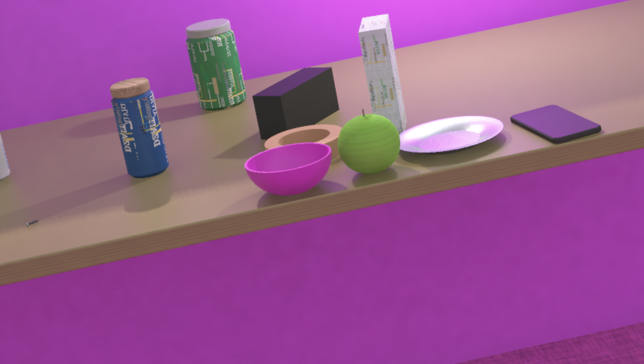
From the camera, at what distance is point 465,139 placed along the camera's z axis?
2086 millimetres

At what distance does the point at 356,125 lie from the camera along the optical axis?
200.3 cm

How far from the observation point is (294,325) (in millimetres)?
2842

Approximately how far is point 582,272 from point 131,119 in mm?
1077

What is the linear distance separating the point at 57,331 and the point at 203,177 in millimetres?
759

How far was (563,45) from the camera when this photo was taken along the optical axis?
248.8 cm

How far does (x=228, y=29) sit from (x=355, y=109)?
0.906 feet

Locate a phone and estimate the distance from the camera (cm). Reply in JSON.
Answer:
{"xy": [555, 123], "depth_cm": 206.6}

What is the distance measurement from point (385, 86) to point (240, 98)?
0.435 m

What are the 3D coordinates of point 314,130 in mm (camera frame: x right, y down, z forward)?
(-10, -74, 2203)

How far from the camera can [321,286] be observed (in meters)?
2.826

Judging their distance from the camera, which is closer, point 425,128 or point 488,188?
point 425,128

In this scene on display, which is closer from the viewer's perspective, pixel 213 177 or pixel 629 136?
pixel 629 136

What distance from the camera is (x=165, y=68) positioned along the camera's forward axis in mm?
2672

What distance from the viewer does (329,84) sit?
2344 mm

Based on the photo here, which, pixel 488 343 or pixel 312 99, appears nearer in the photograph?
pixel 312 99

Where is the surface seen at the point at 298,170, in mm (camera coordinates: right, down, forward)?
(-31, -15, 1964)

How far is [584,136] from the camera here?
6.612 feet
